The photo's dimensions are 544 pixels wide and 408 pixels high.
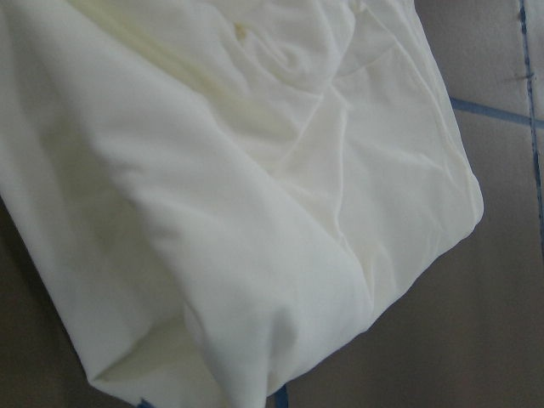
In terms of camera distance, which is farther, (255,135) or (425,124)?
(425,124)

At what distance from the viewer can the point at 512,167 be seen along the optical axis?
0.434m

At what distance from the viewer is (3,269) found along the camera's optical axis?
0.163m

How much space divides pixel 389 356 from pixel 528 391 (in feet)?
0.790

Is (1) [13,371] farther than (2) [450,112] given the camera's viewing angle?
No

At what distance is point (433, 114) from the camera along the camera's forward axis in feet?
1.063

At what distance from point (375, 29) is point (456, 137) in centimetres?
11.9

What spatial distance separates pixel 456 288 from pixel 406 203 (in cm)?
11.2

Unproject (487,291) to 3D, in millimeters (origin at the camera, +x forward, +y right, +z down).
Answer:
(384, 209, 83)

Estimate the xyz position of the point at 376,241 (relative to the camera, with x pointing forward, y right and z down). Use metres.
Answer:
(0.278, 0.073, 0.025)

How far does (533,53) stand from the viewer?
19.32 inches

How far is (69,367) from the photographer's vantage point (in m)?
0.173

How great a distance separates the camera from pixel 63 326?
173 mm

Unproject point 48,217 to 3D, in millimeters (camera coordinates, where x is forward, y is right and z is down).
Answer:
(166, -94, 5)

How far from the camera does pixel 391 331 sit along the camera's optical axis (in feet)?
0.975

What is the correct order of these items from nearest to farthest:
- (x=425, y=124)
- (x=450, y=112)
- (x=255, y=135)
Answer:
1. (x=255, y=135)
2. (x=425, y=124)
3. (x=450, y=112)

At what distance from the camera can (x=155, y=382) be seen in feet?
0.625

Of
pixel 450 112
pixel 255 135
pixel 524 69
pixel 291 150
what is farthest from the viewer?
pixel 524 69

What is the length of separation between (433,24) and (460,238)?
0.648ft

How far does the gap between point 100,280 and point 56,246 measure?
0.079 ft

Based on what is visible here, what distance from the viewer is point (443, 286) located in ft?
1.123

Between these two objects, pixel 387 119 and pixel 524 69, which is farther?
pixel 524 69

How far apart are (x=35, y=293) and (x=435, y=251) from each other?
0.891ft
